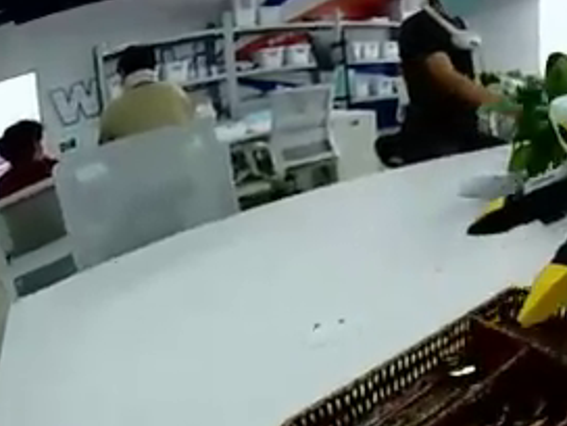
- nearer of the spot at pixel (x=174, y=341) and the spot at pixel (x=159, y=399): spot at pixel (x=159, y=399)
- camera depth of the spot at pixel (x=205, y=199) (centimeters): 113
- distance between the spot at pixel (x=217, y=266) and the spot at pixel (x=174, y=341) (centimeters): 24
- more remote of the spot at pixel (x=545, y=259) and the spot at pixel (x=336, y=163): spot at pixel (x=336, y=163)
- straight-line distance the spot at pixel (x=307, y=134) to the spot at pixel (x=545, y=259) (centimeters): 230
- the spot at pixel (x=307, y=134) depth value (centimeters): 283
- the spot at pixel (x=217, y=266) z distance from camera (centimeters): 81
